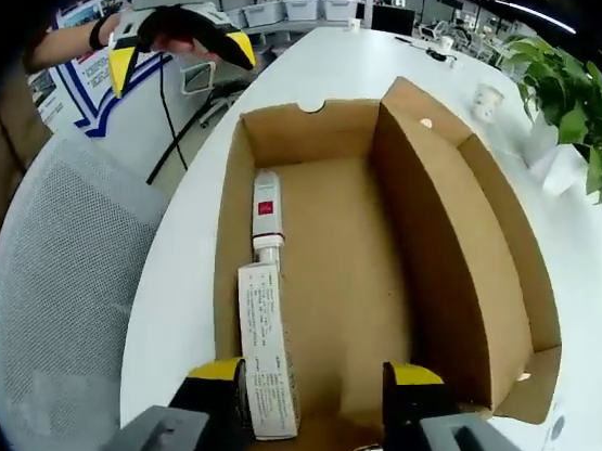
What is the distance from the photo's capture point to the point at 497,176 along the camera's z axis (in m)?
0.205

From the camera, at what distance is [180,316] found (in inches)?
7.90

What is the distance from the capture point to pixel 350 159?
28.2 centimetres

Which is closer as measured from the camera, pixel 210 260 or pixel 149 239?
pixel 210 260

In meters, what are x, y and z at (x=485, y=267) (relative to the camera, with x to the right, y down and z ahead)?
(0.138, 0.026, 0.129)

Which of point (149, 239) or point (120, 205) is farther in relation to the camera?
point (149, 239)

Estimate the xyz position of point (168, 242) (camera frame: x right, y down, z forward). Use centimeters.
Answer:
(-16.4, 1.6, 25.0)

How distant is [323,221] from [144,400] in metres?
0.288

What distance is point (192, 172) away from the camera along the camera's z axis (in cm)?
30.9

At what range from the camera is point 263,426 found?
9.5 centimetres

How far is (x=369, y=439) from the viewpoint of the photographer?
0.268 ft

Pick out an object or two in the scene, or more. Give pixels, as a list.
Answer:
- mesh chair (52, 303)

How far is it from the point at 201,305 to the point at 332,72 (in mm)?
555

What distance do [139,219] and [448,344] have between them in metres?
0.372

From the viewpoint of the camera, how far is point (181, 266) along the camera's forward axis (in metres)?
0.231

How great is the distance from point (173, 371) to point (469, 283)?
0.269 metres

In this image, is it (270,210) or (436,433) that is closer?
(436,433)

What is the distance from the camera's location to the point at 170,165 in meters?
1.579
